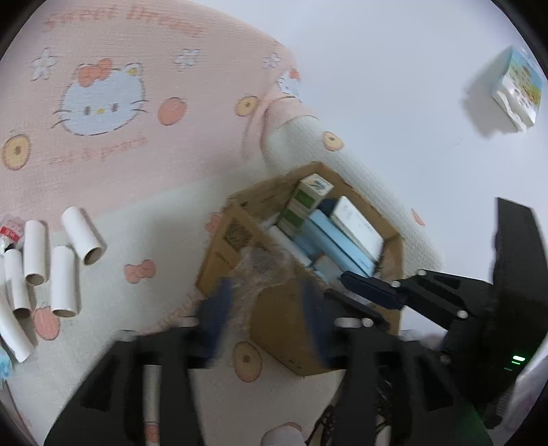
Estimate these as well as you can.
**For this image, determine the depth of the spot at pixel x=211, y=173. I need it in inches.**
19.8in.

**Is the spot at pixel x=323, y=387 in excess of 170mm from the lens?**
Yes.

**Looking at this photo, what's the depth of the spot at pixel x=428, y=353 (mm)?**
54mm.

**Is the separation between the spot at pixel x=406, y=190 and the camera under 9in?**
No.

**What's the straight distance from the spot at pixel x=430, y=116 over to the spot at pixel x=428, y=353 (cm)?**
54.9cm.

